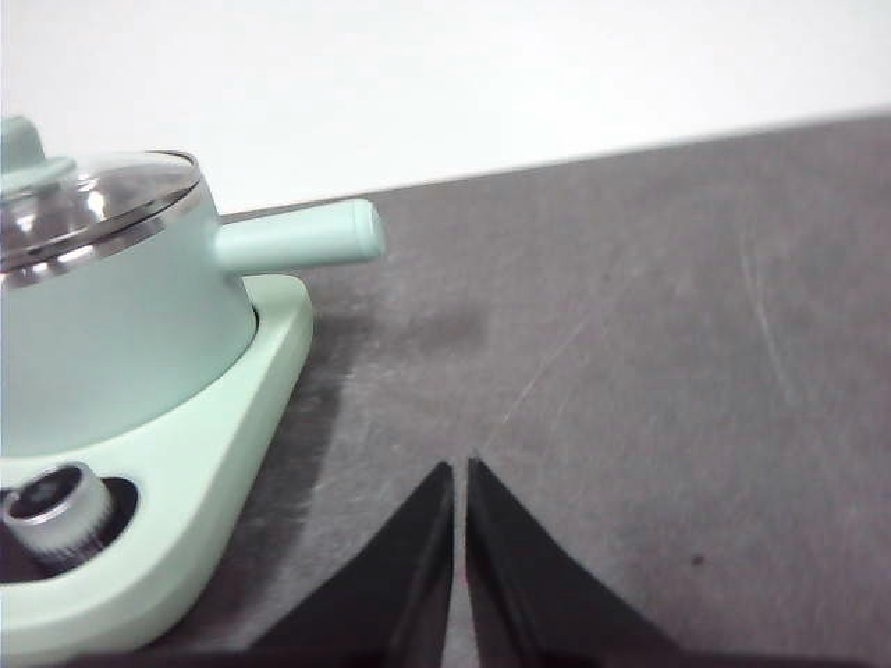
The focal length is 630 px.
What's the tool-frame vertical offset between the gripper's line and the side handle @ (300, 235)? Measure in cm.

up by 0.6 cm

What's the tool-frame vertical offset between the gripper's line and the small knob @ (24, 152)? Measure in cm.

up by 4.5 cm

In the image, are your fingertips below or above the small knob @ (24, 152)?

below

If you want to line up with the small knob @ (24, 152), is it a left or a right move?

left

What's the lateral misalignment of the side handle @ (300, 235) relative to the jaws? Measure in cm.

left by 7.6 cm

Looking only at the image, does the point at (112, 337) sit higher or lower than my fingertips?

higher

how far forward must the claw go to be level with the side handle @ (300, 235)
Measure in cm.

roughly 19.6 cm

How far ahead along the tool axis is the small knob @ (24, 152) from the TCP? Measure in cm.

roughly 19.4 cm

